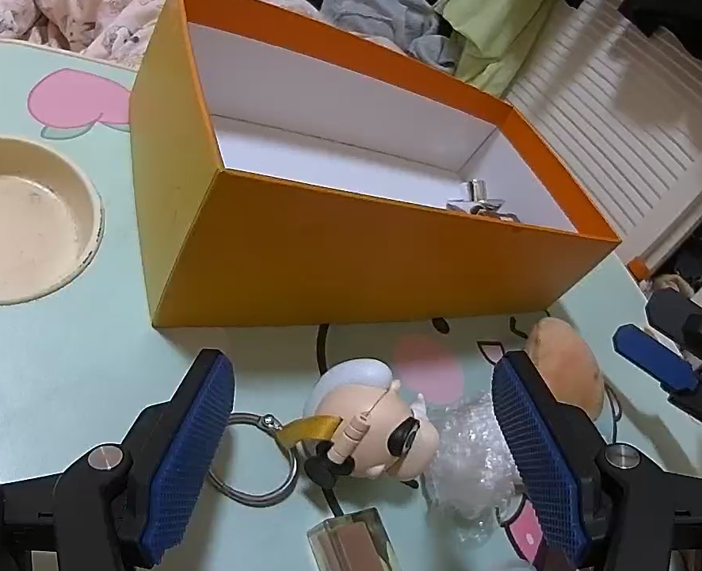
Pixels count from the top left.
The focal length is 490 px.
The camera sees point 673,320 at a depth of eighteen centimetres.
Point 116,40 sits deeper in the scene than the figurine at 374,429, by thirty-six centimetres.
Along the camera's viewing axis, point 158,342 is fifteen centimetres out.
